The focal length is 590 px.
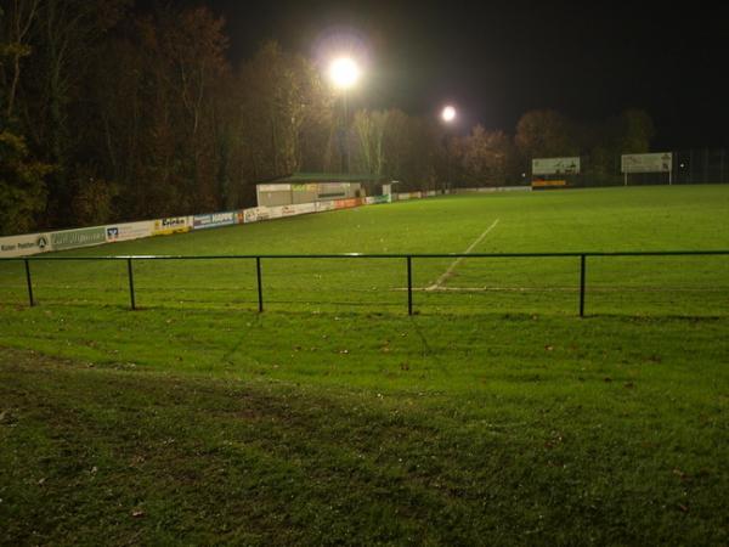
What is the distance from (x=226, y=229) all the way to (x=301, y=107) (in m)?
30.2

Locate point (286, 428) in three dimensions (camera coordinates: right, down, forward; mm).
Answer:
(-745, 1473, 5562)

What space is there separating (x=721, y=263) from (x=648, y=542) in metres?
14.5

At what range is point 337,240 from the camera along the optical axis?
26984 millimetres

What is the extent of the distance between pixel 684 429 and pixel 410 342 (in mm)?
4303

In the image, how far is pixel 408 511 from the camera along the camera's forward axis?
13.7 feet

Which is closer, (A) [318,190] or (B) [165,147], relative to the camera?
(B) [165,147]

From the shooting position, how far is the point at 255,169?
213 feet

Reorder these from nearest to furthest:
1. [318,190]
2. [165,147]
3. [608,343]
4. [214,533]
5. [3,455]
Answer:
[214,533], [3,455], [608,343], [165,147], [318,190]

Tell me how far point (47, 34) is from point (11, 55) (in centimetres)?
484

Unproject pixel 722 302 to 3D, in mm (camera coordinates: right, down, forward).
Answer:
(6865, 548, 11227)

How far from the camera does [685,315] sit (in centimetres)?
974

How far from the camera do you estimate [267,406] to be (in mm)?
6129

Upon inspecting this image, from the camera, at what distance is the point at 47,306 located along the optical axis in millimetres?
12914

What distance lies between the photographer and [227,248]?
25641mm

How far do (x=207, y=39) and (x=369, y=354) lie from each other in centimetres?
5092

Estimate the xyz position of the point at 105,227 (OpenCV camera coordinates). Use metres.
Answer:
(-14.13, -2.48, 31.88)

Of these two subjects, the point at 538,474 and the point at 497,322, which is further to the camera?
the point at 497,322

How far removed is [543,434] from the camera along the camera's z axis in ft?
17.5

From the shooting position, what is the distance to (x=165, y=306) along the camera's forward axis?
12227 mm

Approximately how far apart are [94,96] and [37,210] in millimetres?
15116

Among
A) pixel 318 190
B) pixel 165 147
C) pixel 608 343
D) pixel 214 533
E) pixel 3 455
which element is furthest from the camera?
pixel 318 190

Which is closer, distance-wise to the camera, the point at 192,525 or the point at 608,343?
the point at 192,525
